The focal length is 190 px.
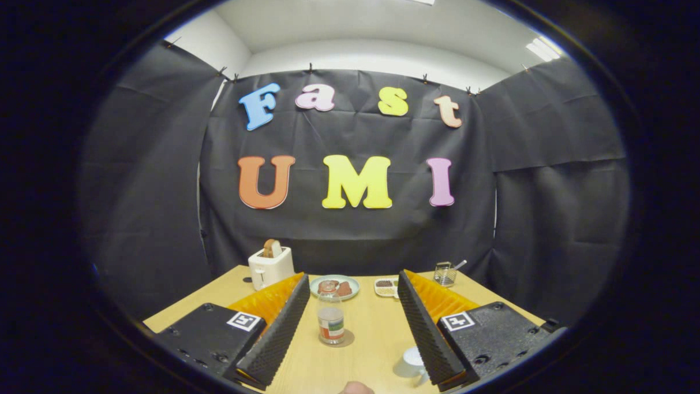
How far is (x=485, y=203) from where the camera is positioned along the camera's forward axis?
943 mm

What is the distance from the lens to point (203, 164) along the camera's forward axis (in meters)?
0.832

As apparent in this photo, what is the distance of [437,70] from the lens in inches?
42.84

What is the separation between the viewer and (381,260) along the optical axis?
2.911ft

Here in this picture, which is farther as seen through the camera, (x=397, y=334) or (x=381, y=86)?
(x=381, y=86)

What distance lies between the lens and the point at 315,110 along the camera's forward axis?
956mm

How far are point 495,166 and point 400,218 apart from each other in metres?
0.788

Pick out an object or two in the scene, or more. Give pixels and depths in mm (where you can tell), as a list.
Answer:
- white cup (412, 362)
- thin round coaster (347, 338): 350 mm
- small dish (386, 287): 659 mm
- white toaster (270, 266): 574 mm
- clear bottle (330, 320)
- wire holder (444, 273)

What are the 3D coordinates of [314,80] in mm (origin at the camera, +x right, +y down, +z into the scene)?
(-231, -864, 987)

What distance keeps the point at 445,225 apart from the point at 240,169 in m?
1.173

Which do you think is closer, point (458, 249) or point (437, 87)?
point (458, 249)

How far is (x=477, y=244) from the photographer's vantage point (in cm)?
92.2

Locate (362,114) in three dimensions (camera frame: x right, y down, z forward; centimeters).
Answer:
(6.5, -53.7, 97.4)

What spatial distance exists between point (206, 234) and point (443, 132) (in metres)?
1.573

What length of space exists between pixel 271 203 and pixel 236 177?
0.274 m

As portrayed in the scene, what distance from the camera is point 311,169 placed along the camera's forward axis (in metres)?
0.921

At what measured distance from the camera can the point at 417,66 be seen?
107.9 cm

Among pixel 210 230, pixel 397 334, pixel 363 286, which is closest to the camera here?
pixel 397 334
